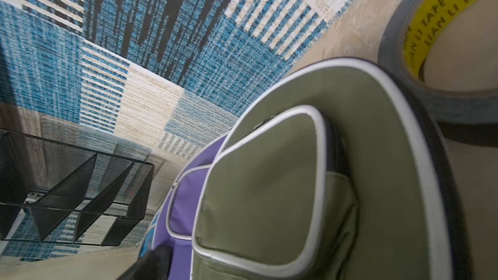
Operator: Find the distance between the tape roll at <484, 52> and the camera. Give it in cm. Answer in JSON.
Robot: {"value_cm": 12.0}
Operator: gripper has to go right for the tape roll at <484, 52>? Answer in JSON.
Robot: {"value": true}
